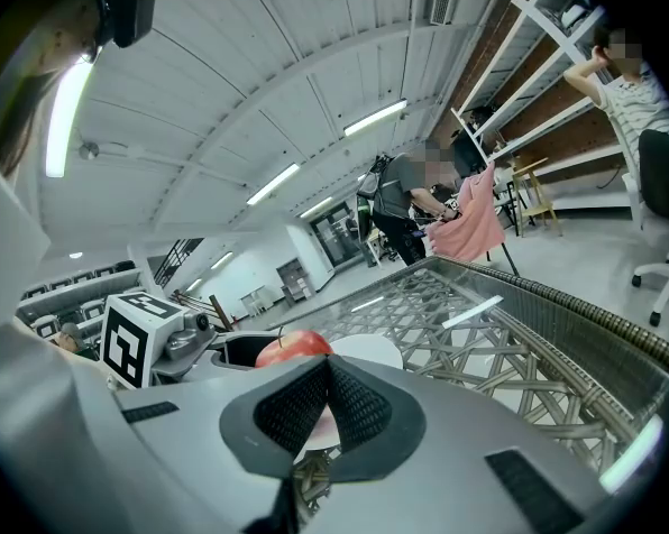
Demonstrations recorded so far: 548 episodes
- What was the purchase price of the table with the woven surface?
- The photo cannot show its price.
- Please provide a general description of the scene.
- The photo shows a large indoor space with a white ceiling and long strip lights, seen from above a gripper near a glass-topped woven table. A red fruit rests just beyond the gripper's dark jaws, beside a white block bearing a black-and-white square marker. In the background, one person stands near a pink cloth, and another person in a striped top is at the upper right.
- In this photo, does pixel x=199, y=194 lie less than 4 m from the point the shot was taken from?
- Yep
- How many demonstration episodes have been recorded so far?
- A total of 548 episodes have been recorded so far.
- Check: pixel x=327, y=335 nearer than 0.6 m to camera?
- Yep
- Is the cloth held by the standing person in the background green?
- No, the cloth is pink.
